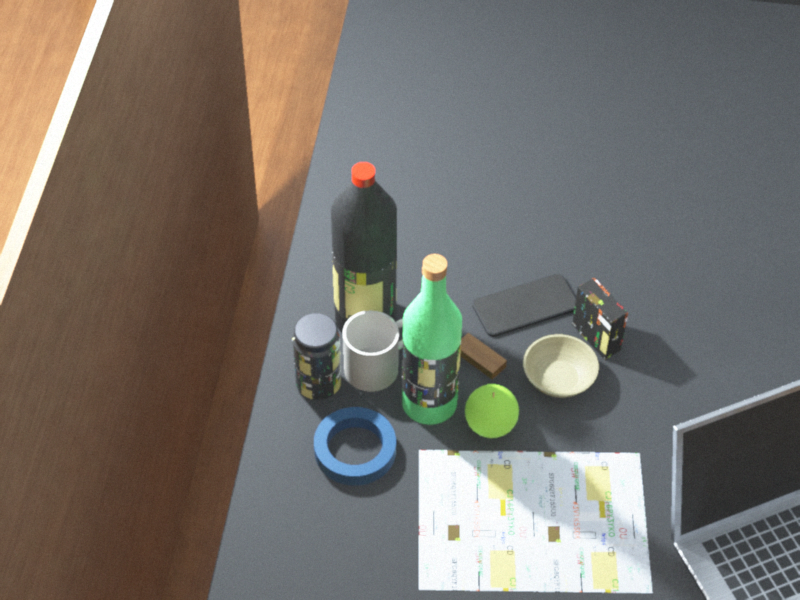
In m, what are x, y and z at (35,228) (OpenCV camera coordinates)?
(-0.429, -0.084, 1.905)

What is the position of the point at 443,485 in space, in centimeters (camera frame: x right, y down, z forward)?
(5.8, 24.7, 215.6)

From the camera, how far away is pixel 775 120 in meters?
2.579

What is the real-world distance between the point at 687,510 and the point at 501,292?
0.455 meters

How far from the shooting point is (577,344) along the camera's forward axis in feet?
7.443

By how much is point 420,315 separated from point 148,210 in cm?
58.3

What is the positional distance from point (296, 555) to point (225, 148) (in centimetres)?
109.2

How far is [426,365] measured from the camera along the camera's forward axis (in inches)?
83.01

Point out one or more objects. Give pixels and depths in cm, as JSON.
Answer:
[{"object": "phone", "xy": [524, 305], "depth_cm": 233.4}]

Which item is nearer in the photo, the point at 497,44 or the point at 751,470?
the point at 751,470

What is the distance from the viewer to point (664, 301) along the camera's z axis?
7.713 feet

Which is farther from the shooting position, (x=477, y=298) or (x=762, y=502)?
(x=477, y=298)

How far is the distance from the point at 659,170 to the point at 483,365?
18.91 inches

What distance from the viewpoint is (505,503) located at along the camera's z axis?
213.9 cm

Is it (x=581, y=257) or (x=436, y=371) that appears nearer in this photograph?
(x=436, y=371)

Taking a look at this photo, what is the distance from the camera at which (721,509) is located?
82.29 inches

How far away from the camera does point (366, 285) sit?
7.216ft

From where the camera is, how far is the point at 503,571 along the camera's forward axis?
207.7 cm
